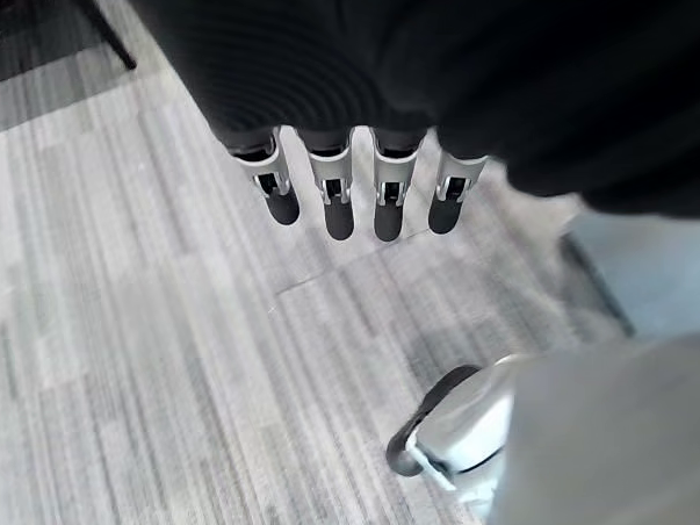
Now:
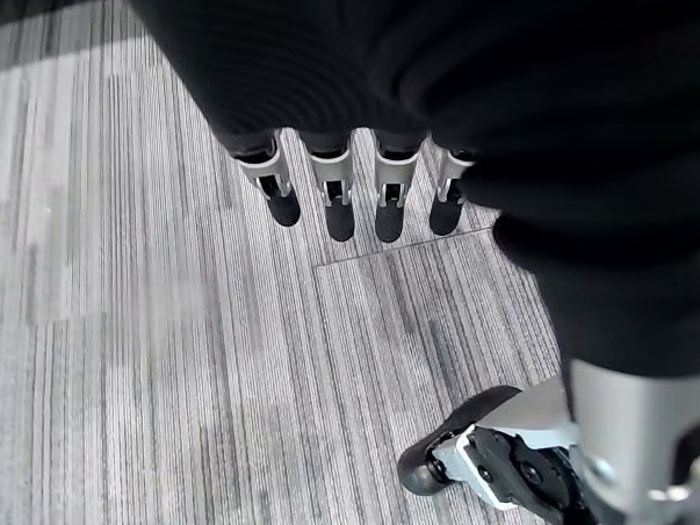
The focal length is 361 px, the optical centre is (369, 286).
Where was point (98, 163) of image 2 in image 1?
[50, 233]
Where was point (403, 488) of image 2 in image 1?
[395, 474]
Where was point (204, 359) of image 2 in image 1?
[191, 398]
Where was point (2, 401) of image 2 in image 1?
[4, 478]
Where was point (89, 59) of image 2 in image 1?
[21, 133]
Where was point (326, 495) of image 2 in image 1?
[328, 496]
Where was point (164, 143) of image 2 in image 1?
[112, 203]
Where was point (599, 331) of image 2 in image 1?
moved
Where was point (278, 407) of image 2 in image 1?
[268, 427]
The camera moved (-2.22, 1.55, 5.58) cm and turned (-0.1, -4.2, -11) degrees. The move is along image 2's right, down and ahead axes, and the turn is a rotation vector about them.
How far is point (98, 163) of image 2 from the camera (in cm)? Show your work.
Match in image 1: (50, 233)
Lens distortion: small
With the camera's turn undone = (50, 233) rotated by (0.1, 4.2, 11) degrees = (109, 181)
Disparity in y = 181 − 163 = 18 px
Pixels from centre = 181 − 286 = -105 px
Depth = (focal length × move down − pixels from centre × move ahead) ÷ disparity = (361 × 1.55 − (-105) × 5.58) ÷ 18 = (559.55 − (-585.9)) ÷ 18 = 1145.45 ÷ 18 = 63.6 cm
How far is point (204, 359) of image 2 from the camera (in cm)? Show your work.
Match in image 1: (191, 398)
Lens distortion: small
With the camera's turn undone = (191, 398) rotated by (0.1, 4.2, 11) degrees = (206, 361)
Disparity in x = 206 − 204 = 2 px, too small to triangulate
Depth by eye ≈ 51.1 cm
